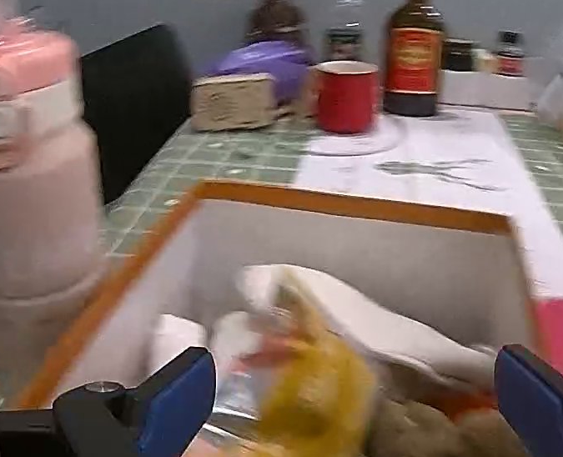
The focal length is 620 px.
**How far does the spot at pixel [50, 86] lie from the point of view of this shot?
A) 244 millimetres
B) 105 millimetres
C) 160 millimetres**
A

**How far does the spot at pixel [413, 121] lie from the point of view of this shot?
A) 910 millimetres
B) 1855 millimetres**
A

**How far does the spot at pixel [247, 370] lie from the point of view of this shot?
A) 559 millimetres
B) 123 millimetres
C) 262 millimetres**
C

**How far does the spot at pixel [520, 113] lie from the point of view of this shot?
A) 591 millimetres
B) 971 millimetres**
B

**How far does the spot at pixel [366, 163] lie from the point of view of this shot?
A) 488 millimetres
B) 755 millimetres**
B

